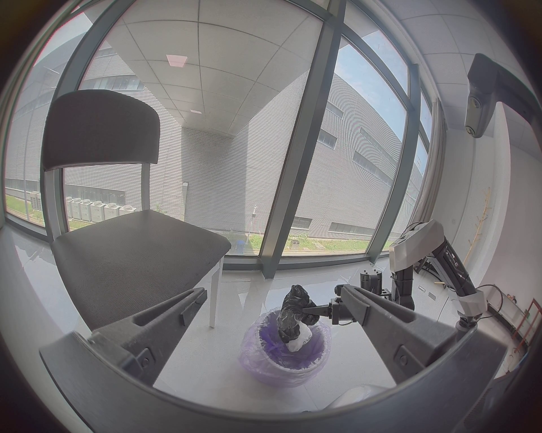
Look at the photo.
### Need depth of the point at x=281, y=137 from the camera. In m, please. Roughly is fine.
The camera is 0.79m from the point at x=281, y=137.

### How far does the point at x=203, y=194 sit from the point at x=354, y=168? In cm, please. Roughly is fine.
Just about 114cm.

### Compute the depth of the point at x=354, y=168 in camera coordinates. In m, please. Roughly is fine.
It's 1.08m away.

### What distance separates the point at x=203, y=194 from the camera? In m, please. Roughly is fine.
The camera is 0.75m from the point at x=203, y=194.

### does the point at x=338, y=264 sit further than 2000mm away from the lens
no

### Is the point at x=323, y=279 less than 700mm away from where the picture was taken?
no

